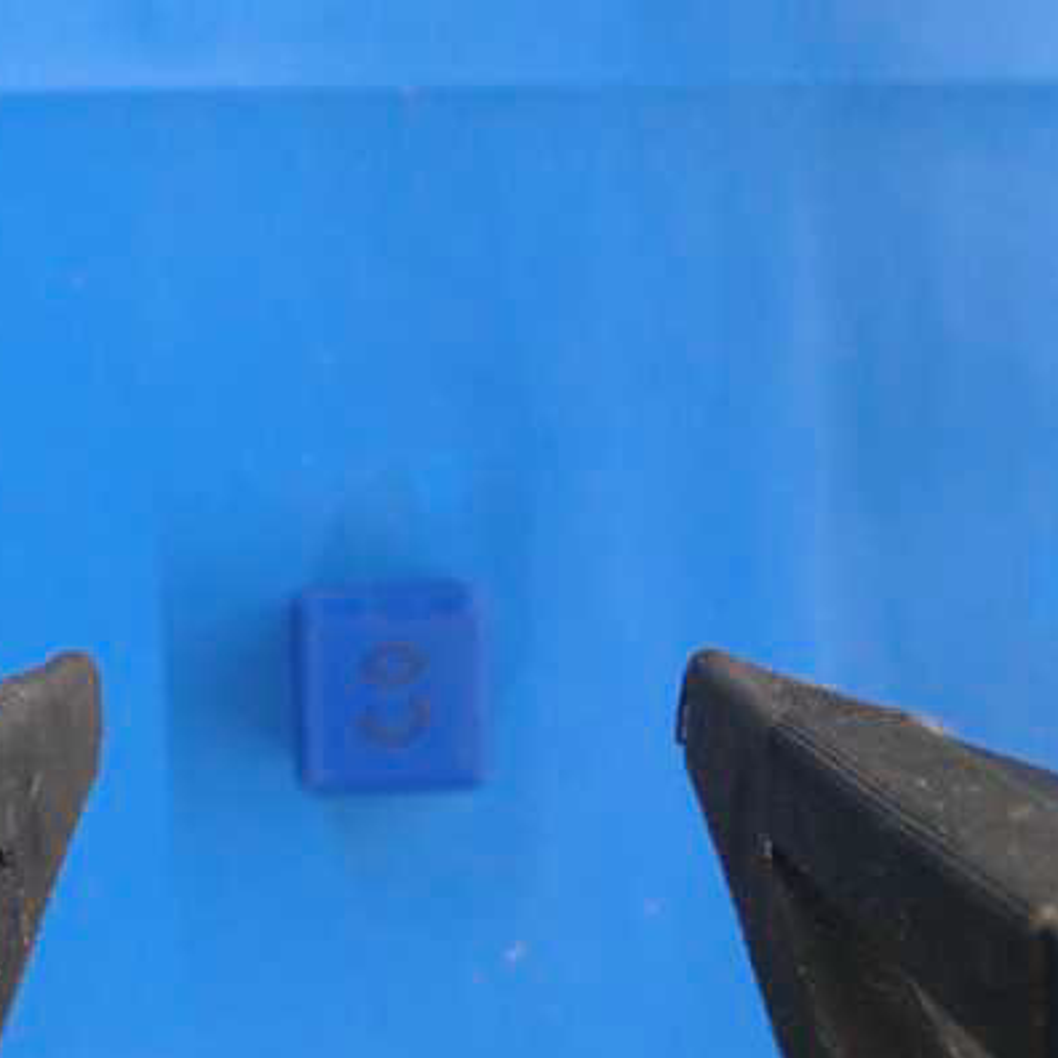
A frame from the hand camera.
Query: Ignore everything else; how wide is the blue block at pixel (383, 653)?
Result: Looks like 35 millimeters.
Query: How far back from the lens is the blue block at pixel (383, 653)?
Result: Close to 324 millimeters.
